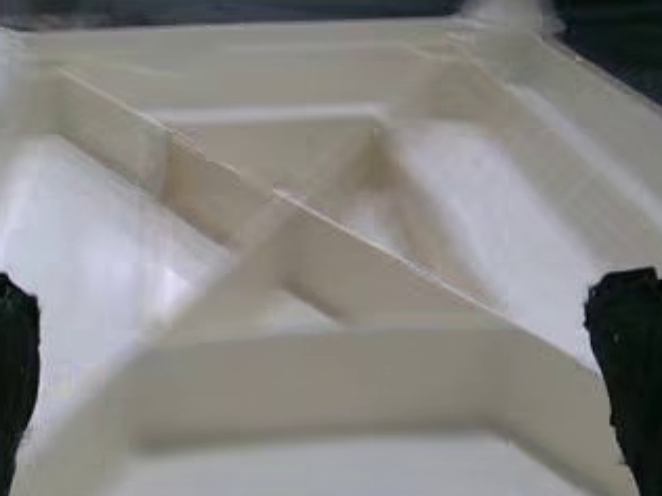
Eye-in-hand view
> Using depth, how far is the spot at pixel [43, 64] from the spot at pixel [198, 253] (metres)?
0.194 m
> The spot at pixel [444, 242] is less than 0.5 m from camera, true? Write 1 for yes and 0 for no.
1
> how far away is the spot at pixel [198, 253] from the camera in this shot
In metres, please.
0.312 m
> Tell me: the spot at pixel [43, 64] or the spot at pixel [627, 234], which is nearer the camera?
the spot at pixel [627, 234]
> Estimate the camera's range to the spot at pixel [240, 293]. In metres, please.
0.265 m
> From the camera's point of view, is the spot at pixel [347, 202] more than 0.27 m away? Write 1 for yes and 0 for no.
1
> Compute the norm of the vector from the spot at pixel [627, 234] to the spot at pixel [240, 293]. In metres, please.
0.152 m
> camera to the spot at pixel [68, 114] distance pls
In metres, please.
0.405 m
